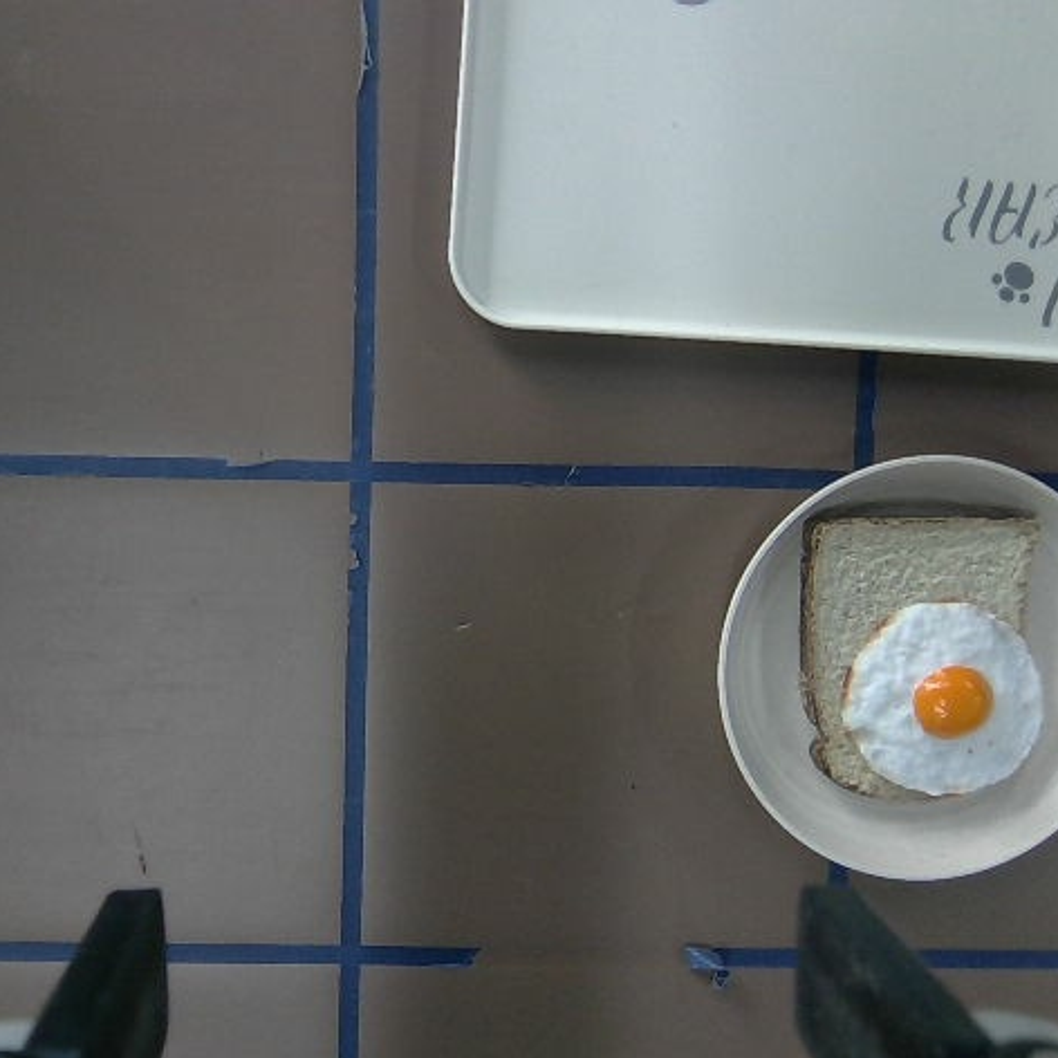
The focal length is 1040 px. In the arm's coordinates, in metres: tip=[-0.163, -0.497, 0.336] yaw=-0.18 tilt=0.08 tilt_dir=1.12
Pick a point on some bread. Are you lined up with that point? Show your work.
Bread: at (870, 565)
Going straight down, the gripper lands at: (407, 639)
Error right in the picture ≈ 0.214 m
Error up in the picture ≈ 0.033 m
Picture right, in the arm's axes = (cos(yaw), sin(yaw)) = (cos(-0.18), sin(-0.18)) = (0.984, -0.179)
Picture up, in the arm's axes = (-sin(yaw), cos(yaw)) = (0.179, 0.984)
Move = error right × picture right + error up × picture up = 0.214 × (0.984, -0.179) + 0.033 × (0.179, 0.984) = (0.216, -0.006) m
New position = tip + move = (-0.163, -0.497) + (0.216, -0.006) = (0.053, -0.503) m
Distance to move = √(0.216² + (-0.006)²) = 0.216 m
Lined up (within 0.02 m)? 0.216 ≥ 0.02, so no
